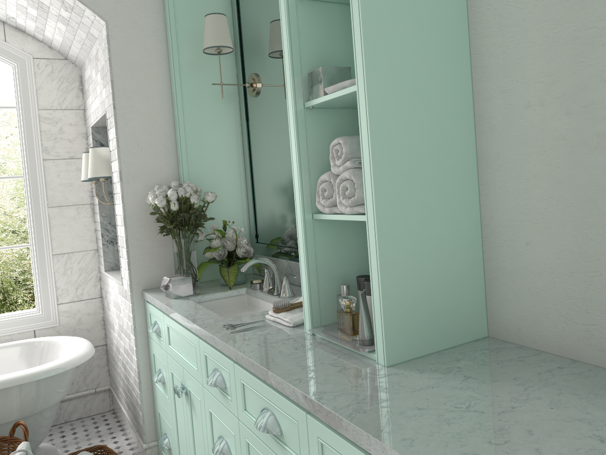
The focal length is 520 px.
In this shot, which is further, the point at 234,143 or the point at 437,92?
the point at 234,143

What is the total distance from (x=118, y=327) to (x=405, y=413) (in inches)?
113

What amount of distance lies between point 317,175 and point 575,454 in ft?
4.02

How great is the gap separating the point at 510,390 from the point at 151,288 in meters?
2.36

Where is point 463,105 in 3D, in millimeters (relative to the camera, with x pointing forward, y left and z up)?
(1734, -529, 329)

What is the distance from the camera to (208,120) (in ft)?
10.9

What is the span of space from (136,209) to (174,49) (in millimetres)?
1005

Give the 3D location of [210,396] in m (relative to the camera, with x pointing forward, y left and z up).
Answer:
(2.19, 0.38, -0.80)

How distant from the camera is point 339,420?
1.28 meters

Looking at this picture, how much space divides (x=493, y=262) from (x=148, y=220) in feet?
7.05

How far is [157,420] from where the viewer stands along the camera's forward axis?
3.15 meters

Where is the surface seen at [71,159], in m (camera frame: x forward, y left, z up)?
(4.10, 1.81, 0.36)

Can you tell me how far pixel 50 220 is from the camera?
4.03 m

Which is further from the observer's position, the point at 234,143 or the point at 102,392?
the point at 102,392

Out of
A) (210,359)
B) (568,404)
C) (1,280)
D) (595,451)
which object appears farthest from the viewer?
(1,280)

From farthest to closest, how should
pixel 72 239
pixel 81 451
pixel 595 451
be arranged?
pixel 72 239, pixel 81 451, pixel 595 451

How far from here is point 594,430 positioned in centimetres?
111

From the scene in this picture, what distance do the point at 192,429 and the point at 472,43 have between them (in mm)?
2074

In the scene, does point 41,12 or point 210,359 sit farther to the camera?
point 41,12

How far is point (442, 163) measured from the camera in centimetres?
169

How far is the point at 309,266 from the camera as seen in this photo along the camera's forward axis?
1.96 metres

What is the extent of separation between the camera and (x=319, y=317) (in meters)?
1.98

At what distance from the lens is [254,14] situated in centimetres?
315
